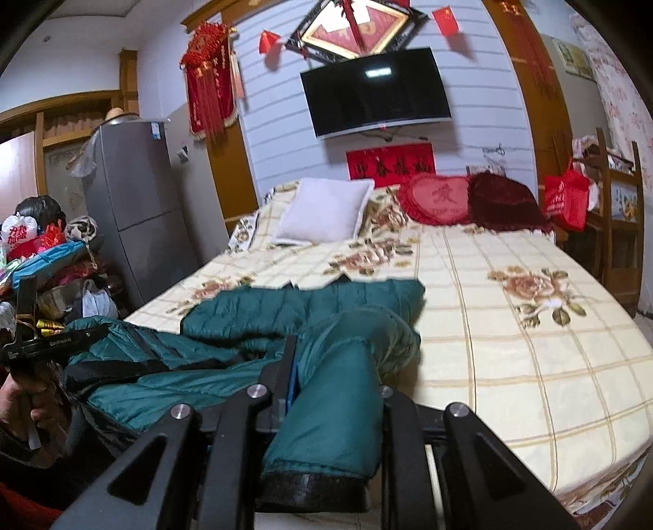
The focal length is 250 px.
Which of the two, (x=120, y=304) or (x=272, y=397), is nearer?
(x=272, y=397)

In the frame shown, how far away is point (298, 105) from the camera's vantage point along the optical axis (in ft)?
3.954

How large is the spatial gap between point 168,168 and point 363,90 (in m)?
1.358

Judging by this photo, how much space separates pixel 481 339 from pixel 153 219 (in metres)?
1.730

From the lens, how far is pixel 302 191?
1.165 m

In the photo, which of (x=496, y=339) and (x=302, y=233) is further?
(x=302, y=233)

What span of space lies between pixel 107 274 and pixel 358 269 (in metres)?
1.492

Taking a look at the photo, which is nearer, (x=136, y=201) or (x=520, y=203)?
(x=520, y=203)

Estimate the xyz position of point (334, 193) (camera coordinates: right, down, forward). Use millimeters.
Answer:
(81, -390, 1094)

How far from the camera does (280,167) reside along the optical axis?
1.422m

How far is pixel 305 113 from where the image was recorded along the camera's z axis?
1217 millimetres

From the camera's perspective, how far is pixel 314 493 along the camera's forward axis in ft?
0.141

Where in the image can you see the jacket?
(286,309)

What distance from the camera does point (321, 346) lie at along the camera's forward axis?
10.5cm

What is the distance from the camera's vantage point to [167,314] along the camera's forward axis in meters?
0.675

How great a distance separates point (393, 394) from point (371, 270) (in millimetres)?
604

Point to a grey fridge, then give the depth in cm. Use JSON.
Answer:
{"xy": [135, 204], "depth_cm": 118.2}

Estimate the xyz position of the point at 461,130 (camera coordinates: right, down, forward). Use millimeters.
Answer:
(744, -761, 955)

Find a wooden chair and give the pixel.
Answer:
[611,211]

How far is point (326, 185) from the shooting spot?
113.2 cm
